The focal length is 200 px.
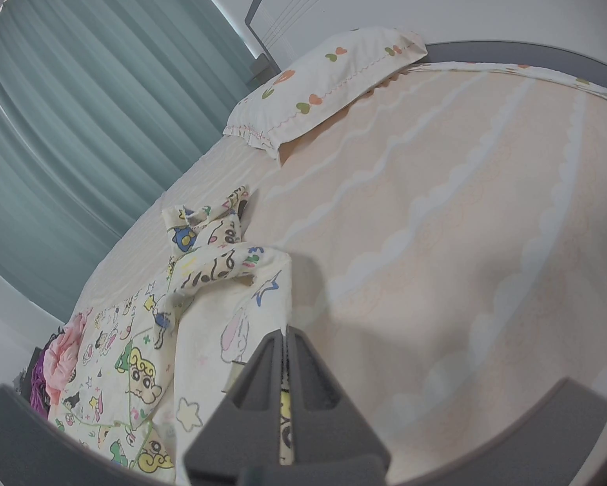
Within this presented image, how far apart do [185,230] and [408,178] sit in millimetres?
269

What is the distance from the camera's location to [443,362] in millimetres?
79

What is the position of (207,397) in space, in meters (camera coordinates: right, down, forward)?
(-0.056, 0.098, 0.101)

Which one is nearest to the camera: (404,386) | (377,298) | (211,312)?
(404,386)

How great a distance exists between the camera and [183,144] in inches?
44.69

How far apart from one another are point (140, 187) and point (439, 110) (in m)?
1.646

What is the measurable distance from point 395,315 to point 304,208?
0.131 metres

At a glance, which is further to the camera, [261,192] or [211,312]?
[261,192]

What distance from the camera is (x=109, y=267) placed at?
676 mm

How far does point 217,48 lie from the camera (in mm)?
900

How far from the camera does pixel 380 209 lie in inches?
6.05

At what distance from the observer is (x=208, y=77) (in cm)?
98.3

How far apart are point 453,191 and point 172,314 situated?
238 millimetres

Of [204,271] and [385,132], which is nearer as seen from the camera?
[204,271]

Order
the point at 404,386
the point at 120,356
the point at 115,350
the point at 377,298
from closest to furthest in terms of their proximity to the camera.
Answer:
the point at 404,386
the point at 377,298
the point at 120,356
the point at 115,350

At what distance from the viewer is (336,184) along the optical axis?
0.200 metres

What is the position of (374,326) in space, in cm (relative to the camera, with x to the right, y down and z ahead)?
(3.9, 4.6, 10.7)

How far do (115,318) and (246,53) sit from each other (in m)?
1.585

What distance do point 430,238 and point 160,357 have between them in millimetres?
234

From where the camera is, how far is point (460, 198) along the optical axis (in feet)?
0.400

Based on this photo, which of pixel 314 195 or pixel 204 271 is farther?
pixel 314 195

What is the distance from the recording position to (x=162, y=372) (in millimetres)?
139

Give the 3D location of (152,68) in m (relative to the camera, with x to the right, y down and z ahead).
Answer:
(-0.918, -1.088, 0.775)
